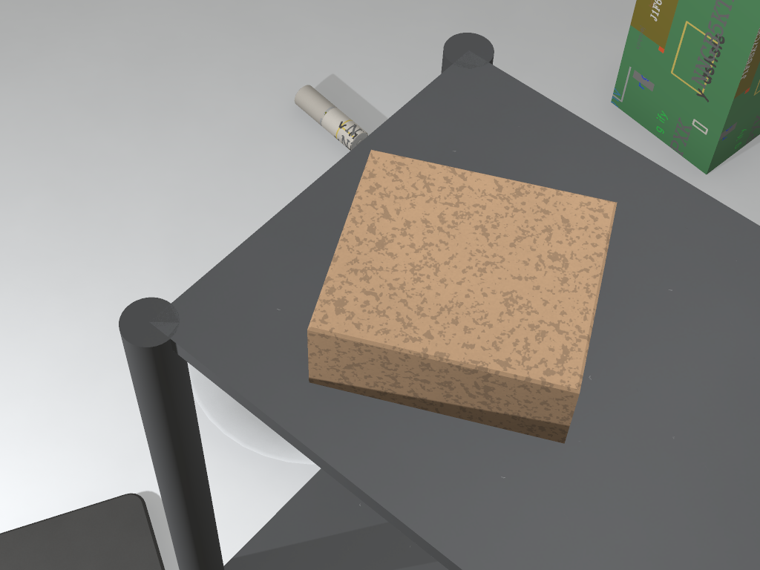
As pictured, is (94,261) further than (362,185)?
Yes

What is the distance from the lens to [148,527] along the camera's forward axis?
0.769 m

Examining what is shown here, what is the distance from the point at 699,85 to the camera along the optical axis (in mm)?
913

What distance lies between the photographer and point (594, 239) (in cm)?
36.7

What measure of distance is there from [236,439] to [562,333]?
18.65 inches

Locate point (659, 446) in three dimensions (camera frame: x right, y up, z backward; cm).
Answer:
(7.9, -4.6, -36.1)

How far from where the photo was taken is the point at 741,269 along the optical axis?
0.399 metres

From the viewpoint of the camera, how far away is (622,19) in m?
1.057

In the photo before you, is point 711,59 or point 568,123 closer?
point 568,123

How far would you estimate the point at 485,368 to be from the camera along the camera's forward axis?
341 mm

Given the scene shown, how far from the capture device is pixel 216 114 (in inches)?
38.67

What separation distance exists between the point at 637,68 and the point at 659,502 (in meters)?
0.653

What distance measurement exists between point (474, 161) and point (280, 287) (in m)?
0.081

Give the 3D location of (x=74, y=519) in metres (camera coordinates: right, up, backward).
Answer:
(-0.184, -0.142, -0.770)

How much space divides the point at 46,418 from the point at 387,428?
0.512 m

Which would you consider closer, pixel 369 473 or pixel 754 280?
pixel 369 473

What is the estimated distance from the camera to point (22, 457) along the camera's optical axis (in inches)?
31.78
